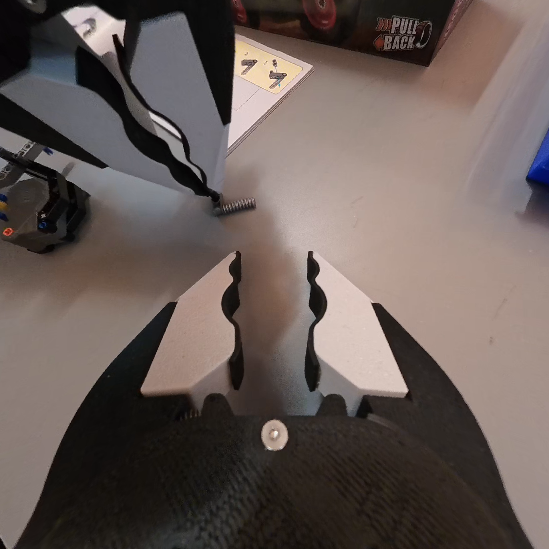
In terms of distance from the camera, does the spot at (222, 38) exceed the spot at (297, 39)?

nope

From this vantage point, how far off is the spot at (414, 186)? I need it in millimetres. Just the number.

158

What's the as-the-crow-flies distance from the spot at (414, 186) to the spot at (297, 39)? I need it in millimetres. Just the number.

194

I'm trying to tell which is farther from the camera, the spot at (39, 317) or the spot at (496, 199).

spot at (39, 317)

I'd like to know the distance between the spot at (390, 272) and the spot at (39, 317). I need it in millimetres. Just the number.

258

